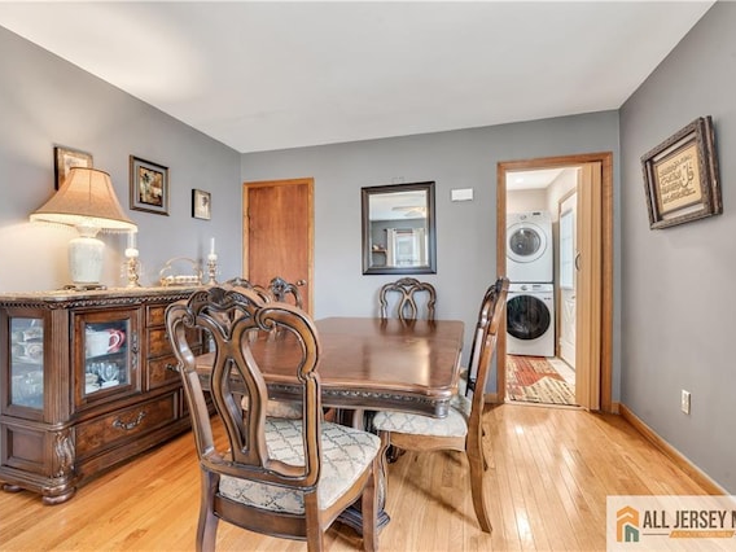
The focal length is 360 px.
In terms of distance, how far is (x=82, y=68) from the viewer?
2.15 m

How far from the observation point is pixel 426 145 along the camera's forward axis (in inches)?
130

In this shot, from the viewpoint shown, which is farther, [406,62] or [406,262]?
[406,262]

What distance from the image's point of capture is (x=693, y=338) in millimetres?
1967

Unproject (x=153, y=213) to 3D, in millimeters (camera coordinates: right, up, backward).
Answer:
(-1623, 476, -2709)

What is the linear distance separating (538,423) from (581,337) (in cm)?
83

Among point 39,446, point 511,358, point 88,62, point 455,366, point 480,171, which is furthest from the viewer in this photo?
point 511,358

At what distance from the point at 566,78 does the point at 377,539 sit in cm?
279

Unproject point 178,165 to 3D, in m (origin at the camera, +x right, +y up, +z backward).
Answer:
(-1.57, 0.92, -2.96)

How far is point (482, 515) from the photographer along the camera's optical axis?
1.50 m

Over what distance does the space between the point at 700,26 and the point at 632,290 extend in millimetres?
1594

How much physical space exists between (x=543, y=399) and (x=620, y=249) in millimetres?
1365

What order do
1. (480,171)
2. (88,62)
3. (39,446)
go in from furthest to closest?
(480,171), (88,62), (39,446)

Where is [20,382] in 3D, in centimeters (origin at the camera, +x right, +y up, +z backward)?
(-176, -54, -179)

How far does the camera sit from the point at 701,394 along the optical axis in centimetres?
190

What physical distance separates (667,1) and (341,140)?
2.39 meters

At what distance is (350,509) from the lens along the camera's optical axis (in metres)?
1.48

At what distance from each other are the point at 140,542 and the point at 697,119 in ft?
10.1

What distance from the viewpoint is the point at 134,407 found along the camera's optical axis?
6.74ft

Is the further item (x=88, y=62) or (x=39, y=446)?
(x=88, y=62)

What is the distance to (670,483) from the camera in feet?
6.22

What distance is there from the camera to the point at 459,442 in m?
1.51

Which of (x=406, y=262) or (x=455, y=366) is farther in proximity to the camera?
(x=406, y=262)
